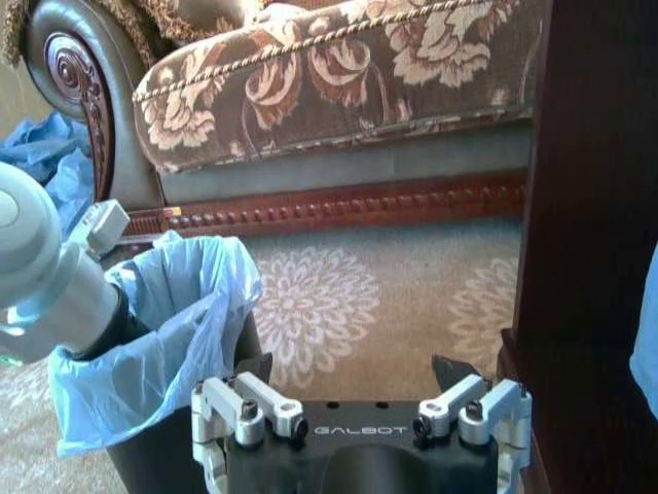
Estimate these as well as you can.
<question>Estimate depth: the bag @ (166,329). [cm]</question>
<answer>35.4</answer>
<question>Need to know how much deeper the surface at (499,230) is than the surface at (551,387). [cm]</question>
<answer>45.8</answer>
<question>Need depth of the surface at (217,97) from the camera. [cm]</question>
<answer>76.9</answer>
